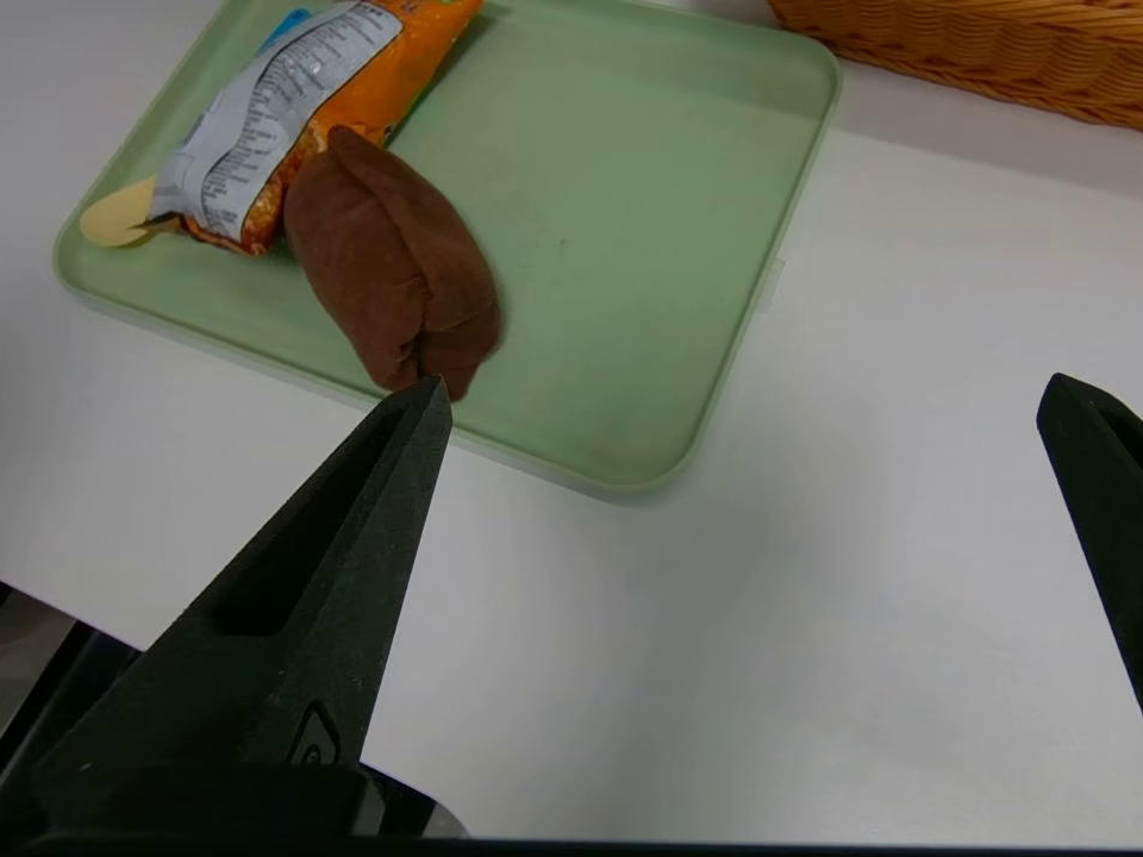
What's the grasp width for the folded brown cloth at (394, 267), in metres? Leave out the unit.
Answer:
0.074
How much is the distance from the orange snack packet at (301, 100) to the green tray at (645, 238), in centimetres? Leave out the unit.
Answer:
18.3
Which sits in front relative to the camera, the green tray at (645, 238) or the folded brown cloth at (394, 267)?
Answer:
folded brown cloth
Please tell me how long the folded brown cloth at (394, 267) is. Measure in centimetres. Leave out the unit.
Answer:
12.6
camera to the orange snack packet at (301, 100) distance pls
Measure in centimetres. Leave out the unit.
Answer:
37.9
